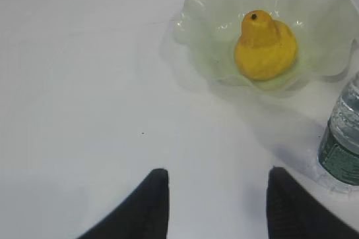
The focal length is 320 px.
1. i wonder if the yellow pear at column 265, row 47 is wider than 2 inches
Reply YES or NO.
YES.
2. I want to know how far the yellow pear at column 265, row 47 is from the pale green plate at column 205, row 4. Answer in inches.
Roughly 5.0 inches.
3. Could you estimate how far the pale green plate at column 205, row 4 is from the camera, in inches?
Roughly 17.2 inches.
